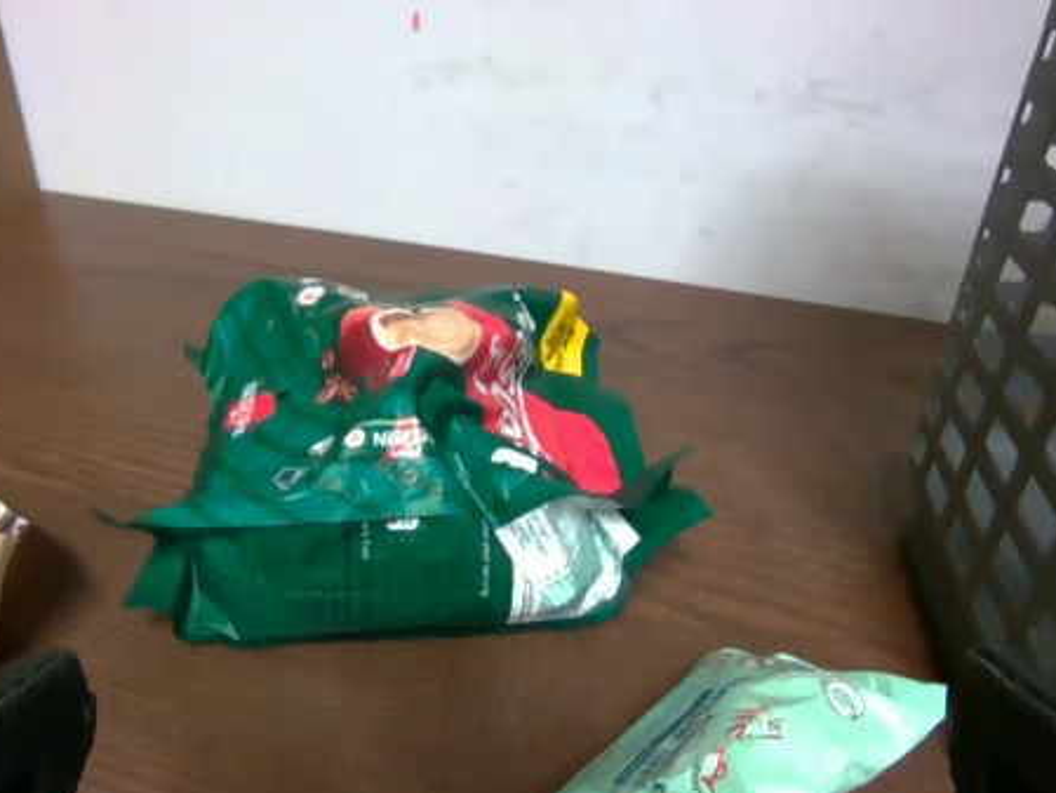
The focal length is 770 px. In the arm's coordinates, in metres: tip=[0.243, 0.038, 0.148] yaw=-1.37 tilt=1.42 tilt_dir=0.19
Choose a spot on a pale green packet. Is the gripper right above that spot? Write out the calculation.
Pale green packet: at (770, 732)
Spot straight below the gripper: below the image
Offset right in the image ≈ 0.095 m
Offset up in the image ≈ 0.069 m
Image right, in the arm's axes = (cos(yaw), sin(yaw)) = (cos(-1.37), sin(-1.37)) = (0.199, -0.980)
Image up, in the arm's axes = (-sin(yaw), cos(yaw)) = (0.980, 0.199)
Move = offset right × image right + offset up × image up = 0.095 × (0.199, -0.980) + 0.069 × (0.980, 0.199) = (0.087, -0.079) m
Target = tip + move = (0.243, 0.038) + (0.087, -0.079) = (0.330, -0.041) m
Distance to move = √(0.087² + (-0.079)²) = 0.118 m
Lined up (within 0.02 m)? 0.118 ≥ 0.02, so no
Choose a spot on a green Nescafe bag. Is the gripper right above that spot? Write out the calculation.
Green Nescafe bag: at (431, 495)
Spot straight below the gripper: below the image
Offset right in the image ≈ -0.004 m
Offset up in the image ≈ 0.154 m
Image right, in the arm's axes = (cos(yaw), sin(yaw)) = (cos(-1.37), sin(-1.37)) = (0.199, -0.980)
Image up, in the arm's axes = (-sin(yaw), cos(yaw)) = (0.980, 0.199)
Move = offset right × image right + offset up × image up = -0.004 × (0.199, -0.980) + 0.154 × (0.980, 0.199) = (0.150, 0.035) m
Target = tip + move = (0.243, 0.038) + (0.150, 0.035) = (0.393, 0.073) m
Distance to move = √(0.150² + 0.035²) = 0.154 m
Lined up (within 0.02 m)? 0.154 ≥ 0.02, so no
